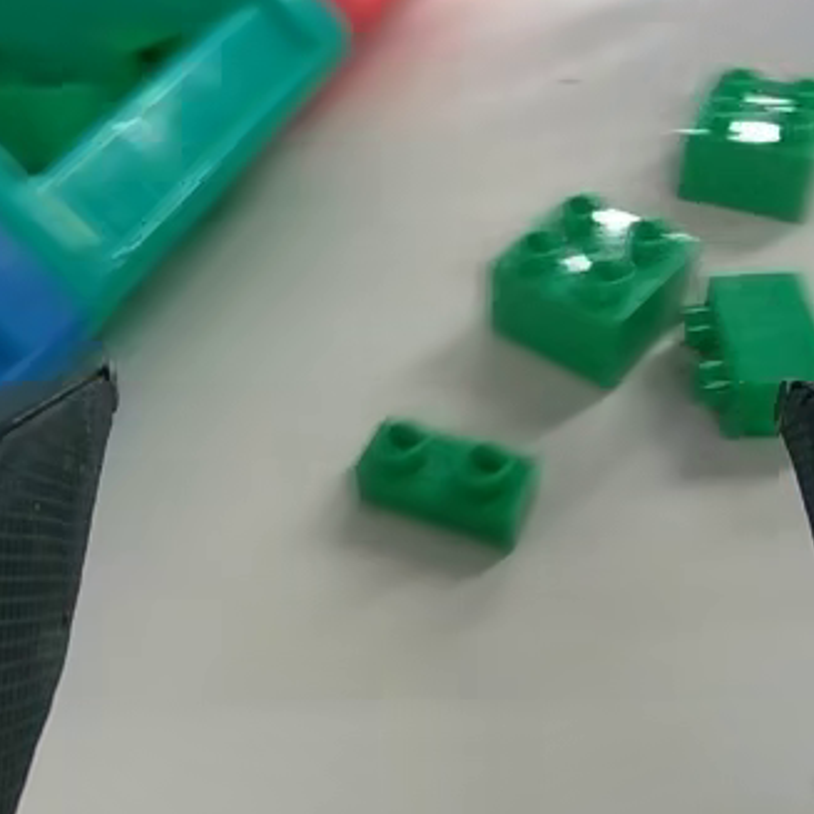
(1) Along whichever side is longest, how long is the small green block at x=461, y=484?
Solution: 30 millimetres
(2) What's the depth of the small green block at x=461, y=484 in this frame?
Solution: 172 millimetres
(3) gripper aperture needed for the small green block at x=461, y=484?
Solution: 16 millimetres
